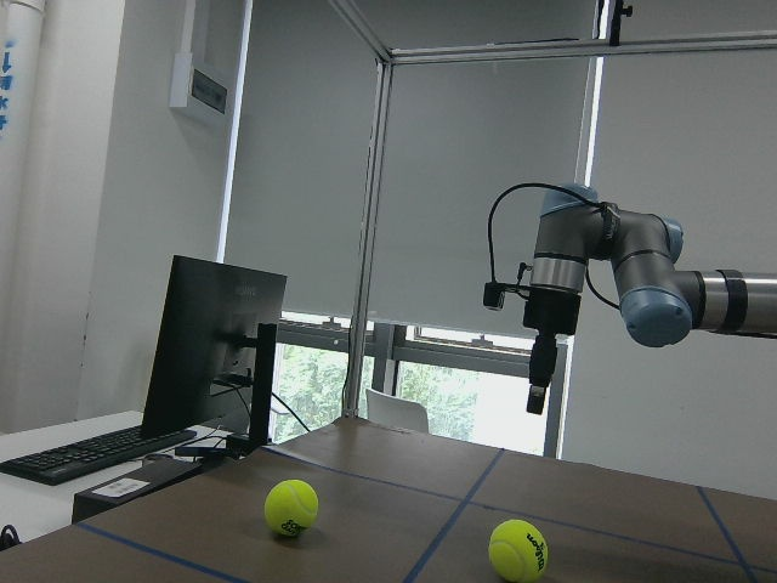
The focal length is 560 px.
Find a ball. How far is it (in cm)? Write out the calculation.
Position in the image: (516, 543)
Endpoints: (488, 551), (548, 551)
Span in pixels = 548 - 488 = 60 px
Actual span ≈ 6.9 cm
Depth = focal length × actual span / span in pixels = 560 × 6.9 / 60 = 64.4 cm
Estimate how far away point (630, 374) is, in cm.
224.9
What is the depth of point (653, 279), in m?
0.710
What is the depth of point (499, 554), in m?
0.653
